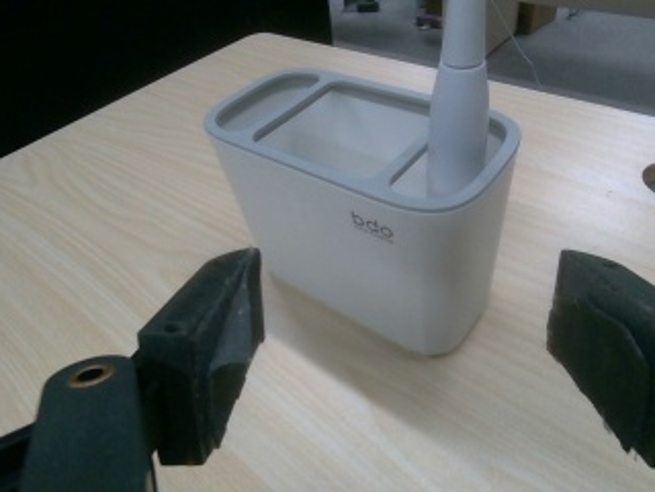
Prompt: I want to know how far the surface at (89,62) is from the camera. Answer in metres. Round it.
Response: Somewhere near 0.84 m.

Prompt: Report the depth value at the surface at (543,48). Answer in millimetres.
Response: The camera is 1893 mm from the surface at (543,48).

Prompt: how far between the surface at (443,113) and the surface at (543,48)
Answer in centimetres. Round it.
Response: 213 cm or so.

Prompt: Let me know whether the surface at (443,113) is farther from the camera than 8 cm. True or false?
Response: True

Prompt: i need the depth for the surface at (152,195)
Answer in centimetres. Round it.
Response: I'd estimate 39 cm.

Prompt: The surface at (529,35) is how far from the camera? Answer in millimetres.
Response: 1992 mm.

